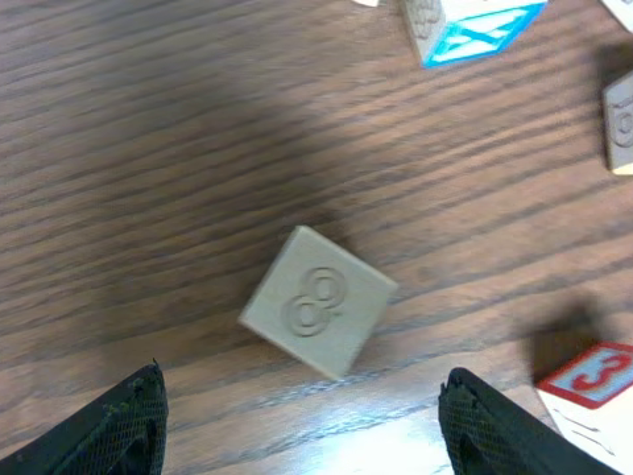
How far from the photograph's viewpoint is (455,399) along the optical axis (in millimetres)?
88

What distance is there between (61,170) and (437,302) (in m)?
0.133

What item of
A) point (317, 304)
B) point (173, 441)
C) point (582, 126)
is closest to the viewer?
point (317, 304)

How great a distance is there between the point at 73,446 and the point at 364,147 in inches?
4.75

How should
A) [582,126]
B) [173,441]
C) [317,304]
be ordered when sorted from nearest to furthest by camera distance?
[317,304], [173,441], [582,126]

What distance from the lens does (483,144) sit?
6.06 inches

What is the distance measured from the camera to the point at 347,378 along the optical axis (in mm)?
140

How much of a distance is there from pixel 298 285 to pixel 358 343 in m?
0.021

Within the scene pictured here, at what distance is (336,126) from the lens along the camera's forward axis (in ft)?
0.492

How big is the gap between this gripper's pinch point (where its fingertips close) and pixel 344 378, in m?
0.048

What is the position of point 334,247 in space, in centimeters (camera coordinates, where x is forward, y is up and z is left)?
(11.2, -0.3, -0.5)

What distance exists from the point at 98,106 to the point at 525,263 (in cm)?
15.7

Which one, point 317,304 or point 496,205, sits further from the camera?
point 496,205

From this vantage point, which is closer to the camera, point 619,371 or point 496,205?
point 619,371

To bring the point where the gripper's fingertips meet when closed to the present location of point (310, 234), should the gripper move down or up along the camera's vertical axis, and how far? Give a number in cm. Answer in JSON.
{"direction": "up", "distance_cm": 3.5}

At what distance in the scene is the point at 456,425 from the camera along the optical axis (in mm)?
87

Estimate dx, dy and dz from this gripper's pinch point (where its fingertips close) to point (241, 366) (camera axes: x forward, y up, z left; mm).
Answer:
(43, -8, 21)

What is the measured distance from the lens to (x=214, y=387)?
0.447ft

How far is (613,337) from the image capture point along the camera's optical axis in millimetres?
150

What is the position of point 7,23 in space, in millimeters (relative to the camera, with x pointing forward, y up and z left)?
(144, 74, 107)

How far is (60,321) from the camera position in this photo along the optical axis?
0.134 meters

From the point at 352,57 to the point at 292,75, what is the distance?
2.3cm

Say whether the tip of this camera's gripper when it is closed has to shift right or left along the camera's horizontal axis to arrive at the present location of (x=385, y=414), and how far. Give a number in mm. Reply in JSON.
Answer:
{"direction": "right", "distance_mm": 26}

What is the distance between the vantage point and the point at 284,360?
0.139 meters

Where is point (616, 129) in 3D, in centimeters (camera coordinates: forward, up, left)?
(15.1, 3.8, -10.5)

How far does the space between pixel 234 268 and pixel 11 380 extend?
0.078 meters
